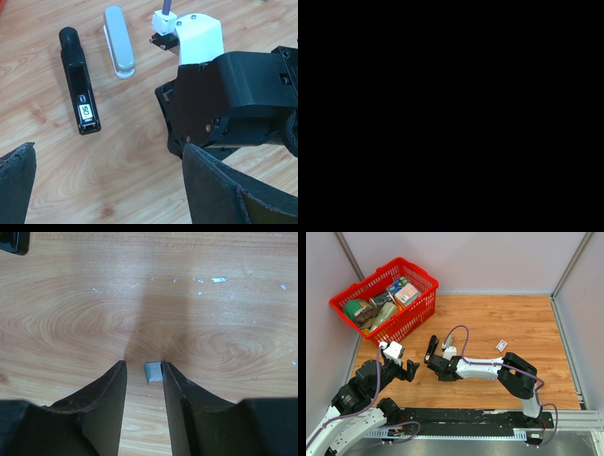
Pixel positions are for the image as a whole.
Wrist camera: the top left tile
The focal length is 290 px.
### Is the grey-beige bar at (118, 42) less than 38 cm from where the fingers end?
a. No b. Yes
b

